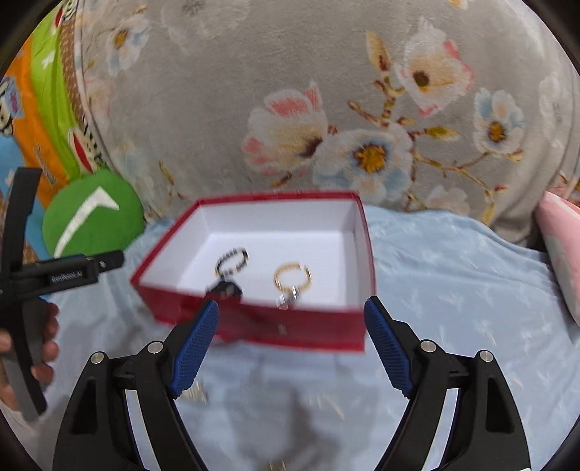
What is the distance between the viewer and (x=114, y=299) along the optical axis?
34.1 cm

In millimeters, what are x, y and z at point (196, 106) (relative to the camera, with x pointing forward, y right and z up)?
(363, -191, 276)

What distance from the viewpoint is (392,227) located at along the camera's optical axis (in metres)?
0.411

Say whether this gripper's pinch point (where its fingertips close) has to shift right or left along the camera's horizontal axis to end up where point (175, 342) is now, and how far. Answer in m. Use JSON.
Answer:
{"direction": "left", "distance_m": 0.046}

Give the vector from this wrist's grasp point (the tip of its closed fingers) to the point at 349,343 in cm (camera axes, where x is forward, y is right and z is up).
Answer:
(11.5, 6.8, -8.3)

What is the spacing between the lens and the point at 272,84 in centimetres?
32.4

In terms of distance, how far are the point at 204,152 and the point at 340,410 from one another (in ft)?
1.676

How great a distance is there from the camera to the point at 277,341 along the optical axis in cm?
26.1

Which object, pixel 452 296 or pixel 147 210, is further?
pixel 147 210

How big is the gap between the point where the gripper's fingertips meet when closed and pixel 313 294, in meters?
0.200

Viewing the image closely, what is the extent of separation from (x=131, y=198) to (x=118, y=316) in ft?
1.269

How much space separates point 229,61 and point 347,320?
17.54 inches

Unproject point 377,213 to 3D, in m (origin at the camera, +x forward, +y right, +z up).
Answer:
(0.432, 0.176, 0.060)

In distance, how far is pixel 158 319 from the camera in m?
0.306

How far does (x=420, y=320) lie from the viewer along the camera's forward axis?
0.272 m

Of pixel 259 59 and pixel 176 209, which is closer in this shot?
pixel 259 59

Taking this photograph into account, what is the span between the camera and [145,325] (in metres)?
0.293

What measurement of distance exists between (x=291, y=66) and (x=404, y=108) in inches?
8.42

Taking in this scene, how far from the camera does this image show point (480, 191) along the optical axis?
1.213ft

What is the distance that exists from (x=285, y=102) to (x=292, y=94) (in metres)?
0.021

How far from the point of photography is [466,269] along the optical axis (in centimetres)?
32.2

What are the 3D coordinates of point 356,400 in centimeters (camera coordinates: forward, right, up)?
(19.3, 7.0, -17.0)

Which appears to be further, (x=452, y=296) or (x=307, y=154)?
(x=307, y=154)

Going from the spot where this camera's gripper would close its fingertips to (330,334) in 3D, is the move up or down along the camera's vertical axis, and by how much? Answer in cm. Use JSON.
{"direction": "down", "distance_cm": 6.4}

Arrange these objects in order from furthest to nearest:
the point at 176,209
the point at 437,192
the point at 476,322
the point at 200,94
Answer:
1. the point at 176,209
2. the point at 437,192
3. the point at 200,94
4. the point at 476,322

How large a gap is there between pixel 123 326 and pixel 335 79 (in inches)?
21.95

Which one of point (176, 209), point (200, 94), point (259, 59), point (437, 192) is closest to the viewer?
point (259, 59)
